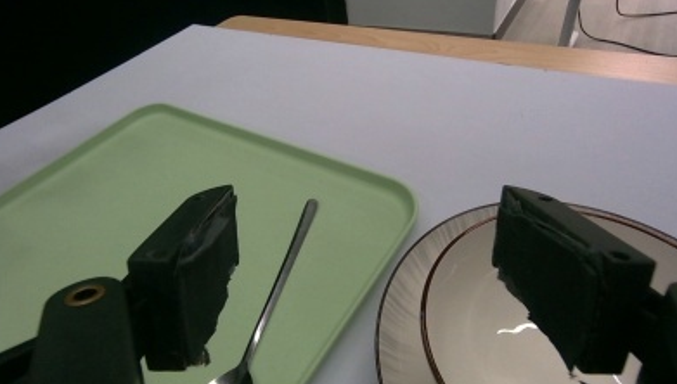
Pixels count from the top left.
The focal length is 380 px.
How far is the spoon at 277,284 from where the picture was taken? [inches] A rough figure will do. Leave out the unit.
10
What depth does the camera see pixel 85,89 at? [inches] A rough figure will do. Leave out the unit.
22
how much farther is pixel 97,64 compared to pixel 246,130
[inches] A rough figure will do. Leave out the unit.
21
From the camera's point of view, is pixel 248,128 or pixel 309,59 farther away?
pixel 309,59
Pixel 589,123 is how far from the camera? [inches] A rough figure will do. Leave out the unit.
13
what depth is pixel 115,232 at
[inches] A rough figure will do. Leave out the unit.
13
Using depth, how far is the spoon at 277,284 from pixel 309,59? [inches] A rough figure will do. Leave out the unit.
13
